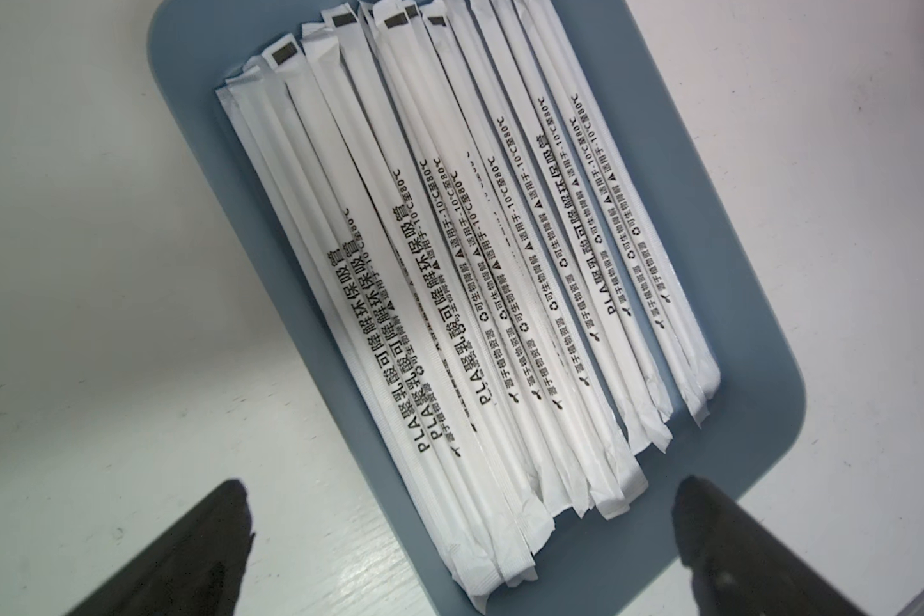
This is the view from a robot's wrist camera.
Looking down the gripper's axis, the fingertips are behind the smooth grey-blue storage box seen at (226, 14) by 5 in.
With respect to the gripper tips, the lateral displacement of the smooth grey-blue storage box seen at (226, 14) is 4 in left.
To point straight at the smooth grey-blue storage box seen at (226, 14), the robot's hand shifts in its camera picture up.
